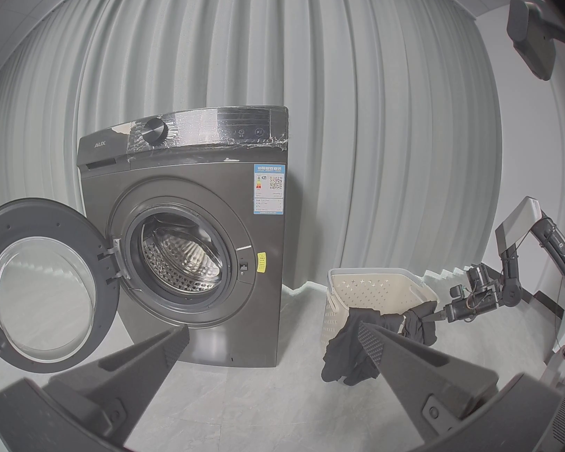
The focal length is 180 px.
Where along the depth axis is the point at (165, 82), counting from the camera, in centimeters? About 70cm from the camera.
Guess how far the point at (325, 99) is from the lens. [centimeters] Around 88cm.
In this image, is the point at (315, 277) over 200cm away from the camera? no
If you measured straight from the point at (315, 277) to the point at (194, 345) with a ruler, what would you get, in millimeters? Just about 832mm.
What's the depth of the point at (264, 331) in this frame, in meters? Roughly 0.51m from the viewpoint.
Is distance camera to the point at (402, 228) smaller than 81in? yes
